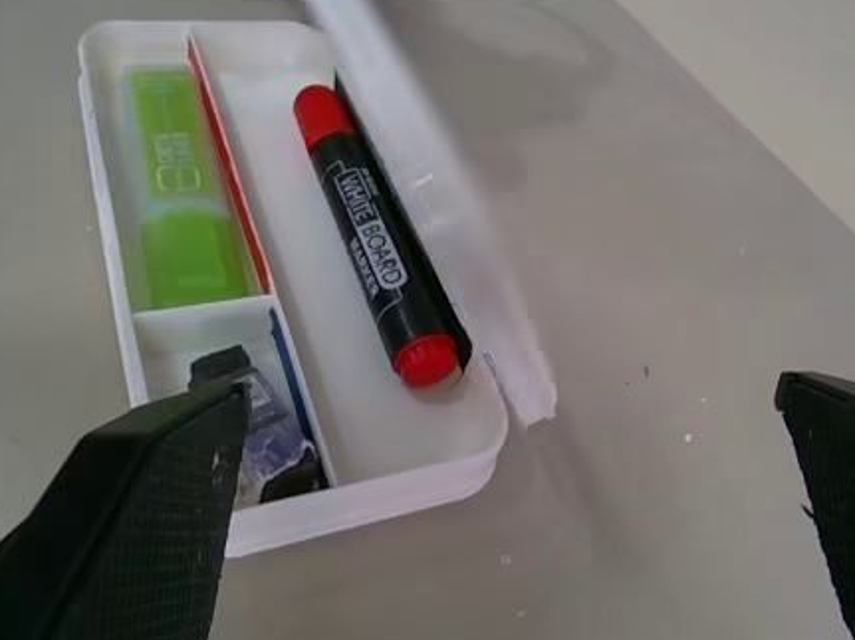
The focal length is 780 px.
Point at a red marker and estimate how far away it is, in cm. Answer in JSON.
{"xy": [375, 264], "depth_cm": 22.7}
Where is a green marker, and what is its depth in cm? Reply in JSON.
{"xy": [181, 185], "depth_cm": 23.6}
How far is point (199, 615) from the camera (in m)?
0.082
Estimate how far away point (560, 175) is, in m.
0.294
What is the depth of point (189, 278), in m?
0.215
